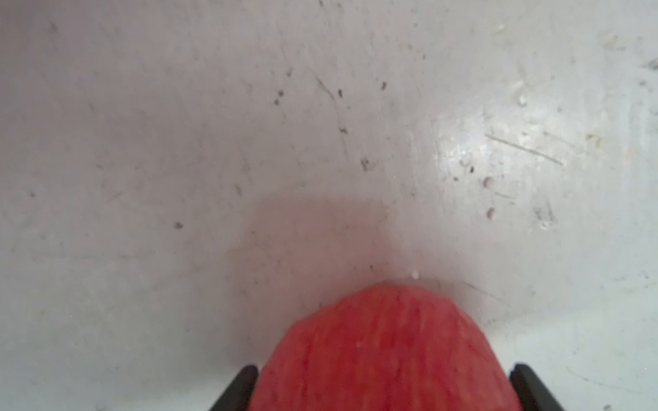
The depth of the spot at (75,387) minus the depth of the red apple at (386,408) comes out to 4.4 cm.
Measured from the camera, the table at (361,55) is 8.2 cm away.
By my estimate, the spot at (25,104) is 8.5 cm from the camera.
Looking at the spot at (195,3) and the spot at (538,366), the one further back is the spot at (538,366).
